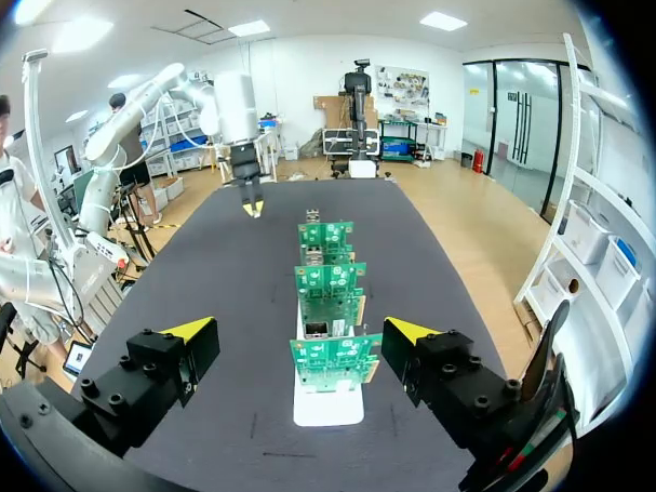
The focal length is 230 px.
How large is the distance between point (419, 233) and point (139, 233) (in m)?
1.717

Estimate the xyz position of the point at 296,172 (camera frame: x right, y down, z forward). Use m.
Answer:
(-0.430, -1.031, 3.068)

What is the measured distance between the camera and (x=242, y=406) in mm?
210

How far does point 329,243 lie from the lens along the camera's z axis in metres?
0.277

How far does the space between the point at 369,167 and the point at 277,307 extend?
82.21 inches

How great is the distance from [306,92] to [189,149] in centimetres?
252.7

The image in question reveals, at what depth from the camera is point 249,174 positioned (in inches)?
19.03

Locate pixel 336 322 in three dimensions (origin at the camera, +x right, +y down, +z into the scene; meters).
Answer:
(0.011, 0.087, 0.250)

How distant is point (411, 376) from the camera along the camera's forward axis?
78 mm

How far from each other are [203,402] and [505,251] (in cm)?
221.5

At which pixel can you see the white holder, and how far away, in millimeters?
[329,404], 213 millimeters

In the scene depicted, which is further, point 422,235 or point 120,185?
point 120,185

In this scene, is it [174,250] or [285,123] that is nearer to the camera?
[174,250]

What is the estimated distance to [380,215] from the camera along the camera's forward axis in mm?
585

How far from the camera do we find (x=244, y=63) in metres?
2.782

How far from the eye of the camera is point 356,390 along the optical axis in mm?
225

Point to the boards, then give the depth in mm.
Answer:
[329,358], 155 mm

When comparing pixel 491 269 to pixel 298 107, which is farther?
pixel 298 107

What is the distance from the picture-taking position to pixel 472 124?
332.4cm
